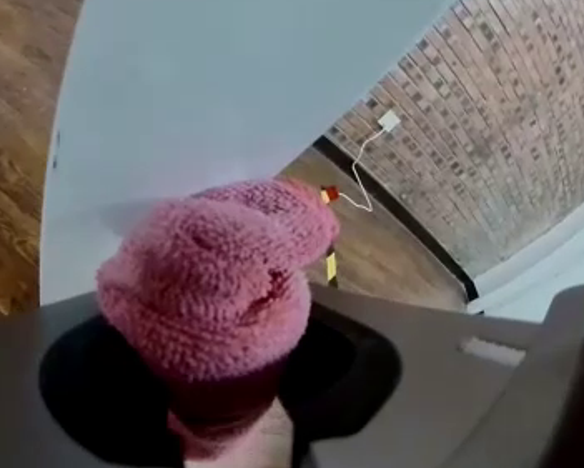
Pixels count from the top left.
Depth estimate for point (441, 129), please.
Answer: 1.267 meters from the camera.
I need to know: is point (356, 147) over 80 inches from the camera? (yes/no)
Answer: No
